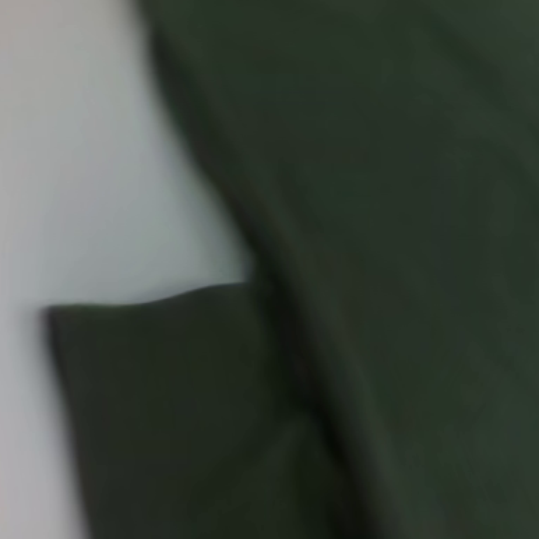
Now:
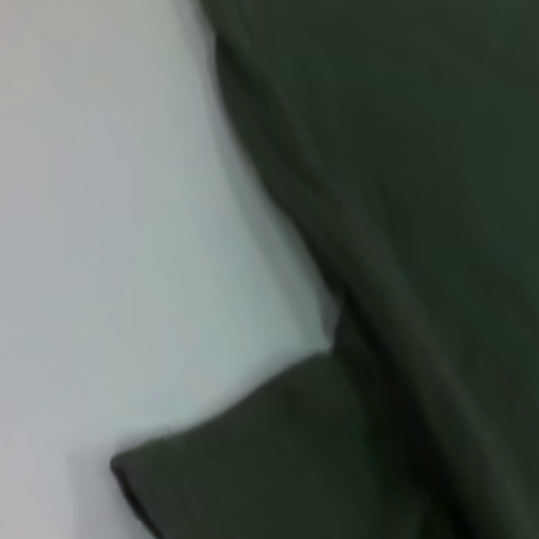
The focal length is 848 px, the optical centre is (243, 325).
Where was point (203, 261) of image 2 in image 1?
[128, 193]
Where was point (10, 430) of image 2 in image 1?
out of view
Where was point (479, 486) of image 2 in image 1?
[349, 419]
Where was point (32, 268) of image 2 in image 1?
out of view
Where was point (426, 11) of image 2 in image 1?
[331, 41]
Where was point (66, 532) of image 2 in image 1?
out of view
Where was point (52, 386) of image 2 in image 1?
out of view
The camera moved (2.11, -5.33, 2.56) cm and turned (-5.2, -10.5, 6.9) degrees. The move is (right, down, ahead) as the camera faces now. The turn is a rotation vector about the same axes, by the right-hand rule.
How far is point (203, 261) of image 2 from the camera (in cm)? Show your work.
Match in image 1: (128, 193)
Lens distortion: small
Without the rotation = (128, 193) rotated by (5.2, 10.5, -6.9) degrees = (263, 120)
Shift in y = 120 - 261 = -141 px
Pixels from centre = 120 - 325 = -205 px
Depth = (focal length * move down - pixels from centre * move ahead) / shift = (848 * (-5.33) - (-205) * 2.56) / (-141) = (-4519.84 - (-524.8)) / (-141) = -3995.04 / (-141) = 28.3 cm
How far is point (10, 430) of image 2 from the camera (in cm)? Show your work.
Match in image 1: out of view, so can't triangulate
Depth ≈ 23.5 cm
